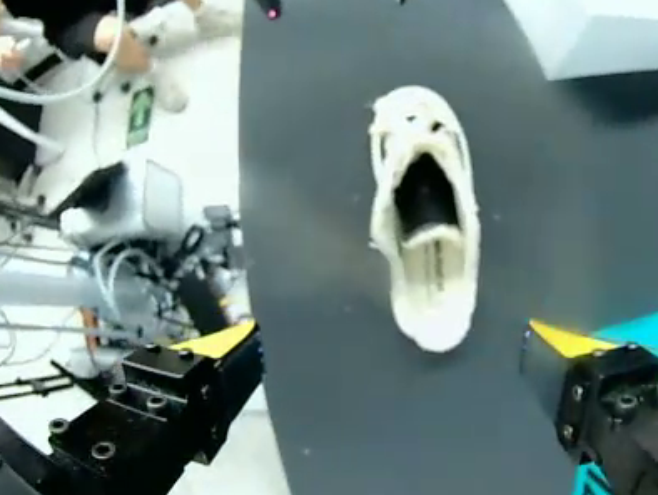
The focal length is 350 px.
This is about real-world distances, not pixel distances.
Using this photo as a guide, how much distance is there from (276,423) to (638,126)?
1.959 feet

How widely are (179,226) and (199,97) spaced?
0.568 m

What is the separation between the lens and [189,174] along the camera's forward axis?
1.150m

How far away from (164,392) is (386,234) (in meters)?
0.227

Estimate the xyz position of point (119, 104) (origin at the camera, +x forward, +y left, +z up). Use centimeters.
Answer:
(138.8, 104.3, 62.7)

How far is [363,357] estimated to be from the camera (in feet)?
1.179

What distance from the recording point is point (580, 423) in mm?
63

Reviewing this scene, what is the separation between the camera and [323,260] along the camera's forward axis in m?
0.377

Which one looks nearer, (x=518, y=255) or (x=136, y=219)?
(x=518, y=255)

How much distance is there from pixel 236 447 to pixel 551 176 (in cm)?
125.8

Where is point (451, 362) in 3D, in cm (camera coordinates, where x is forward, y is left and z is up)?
(34.2, -12.3, -12.3)

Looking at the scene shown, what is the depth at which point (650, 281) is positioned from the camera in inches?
11.81

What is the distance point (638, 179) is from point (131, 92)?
1833 millimetres

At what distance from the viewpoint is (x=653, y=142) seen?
311mm

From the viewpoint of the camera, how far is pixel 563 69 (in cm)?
32.1

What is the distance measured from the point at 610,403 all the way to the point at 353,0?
0.517 metres

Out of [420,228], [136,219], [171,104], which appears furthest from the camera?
[171,104]

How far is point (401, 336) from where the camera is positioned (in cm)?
35.4

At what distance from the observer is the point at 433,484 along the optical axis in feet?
1.085

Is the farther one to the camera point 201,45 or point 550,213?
point 201,45

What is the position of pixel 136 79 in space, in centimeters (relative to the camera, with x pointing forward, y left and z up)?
(138.6, 97.1, 74.9)

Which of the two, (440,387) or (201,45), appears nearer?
(440,387)

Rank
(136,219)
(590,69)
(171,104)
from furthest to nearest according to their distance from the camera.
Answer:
(171,104) > (136,219) > (590,69)
